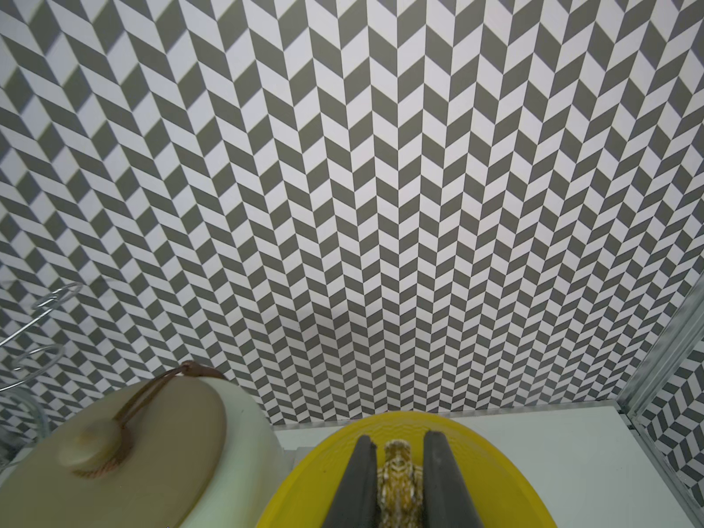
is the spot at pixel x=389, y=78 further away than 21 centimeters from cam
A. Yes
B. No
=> A. Yes
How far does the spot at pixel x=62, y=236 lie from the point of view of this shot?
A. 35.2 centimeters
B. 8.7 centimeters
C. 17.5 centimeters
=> A. 35.2 centimeters
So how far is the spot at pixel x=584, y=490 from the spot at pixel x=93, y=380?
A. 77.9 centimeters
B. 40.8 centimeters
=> A. 77.9 centimeters
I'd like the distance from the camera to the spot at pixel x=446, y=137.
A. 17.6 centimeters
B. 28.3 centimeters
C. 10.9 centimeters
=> B. 28.3 centimeters
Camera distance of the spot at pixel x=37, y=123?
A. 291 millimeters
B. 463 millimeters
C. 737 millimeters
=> A. 291 millimeters
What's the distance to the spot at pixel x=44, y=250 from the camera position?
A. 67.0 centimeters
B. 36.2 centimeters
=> B. 36.2 centimeters
